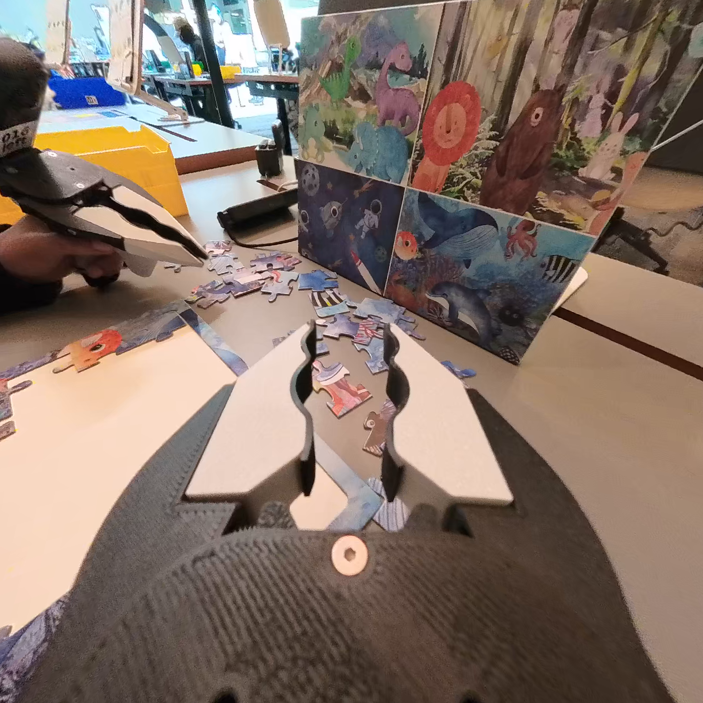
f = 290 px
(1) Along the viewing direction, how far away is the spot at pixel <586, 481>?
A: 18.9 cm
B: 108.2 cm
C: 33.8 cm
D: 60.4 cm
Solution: A
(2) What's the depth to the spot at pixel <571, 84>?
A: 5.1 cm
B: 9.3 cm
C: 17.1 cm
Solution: C
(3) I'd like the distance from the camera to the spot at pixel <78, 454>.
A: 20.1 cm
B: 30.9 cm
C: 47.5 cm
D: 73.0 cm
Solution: A
